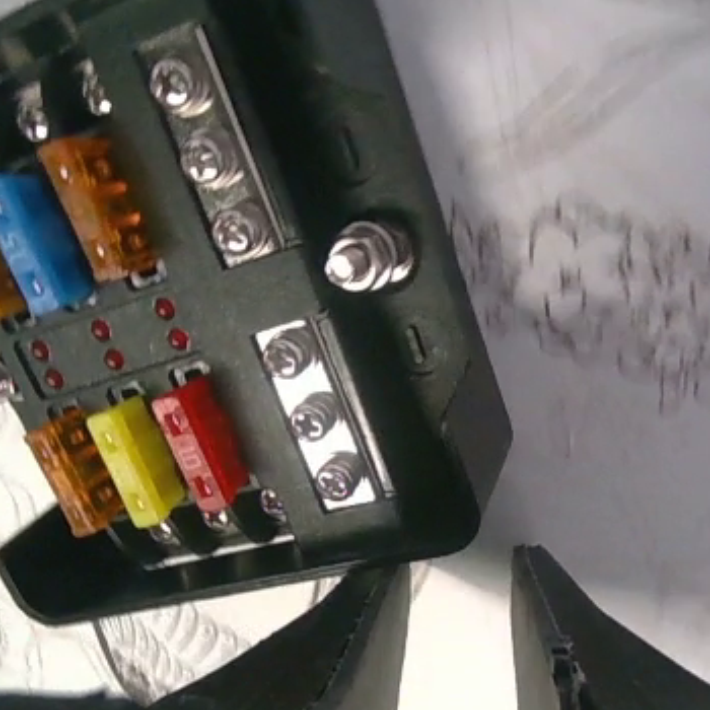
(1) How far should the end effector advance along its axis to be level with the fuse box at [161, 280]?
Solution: 0.5 in
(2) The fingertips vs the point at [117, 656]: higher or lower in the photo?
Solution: higher
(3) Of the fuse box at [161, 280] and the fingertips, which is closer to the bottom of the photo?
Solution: the fingertips
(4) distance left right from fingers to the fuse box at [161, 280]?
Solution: 1.5 in left
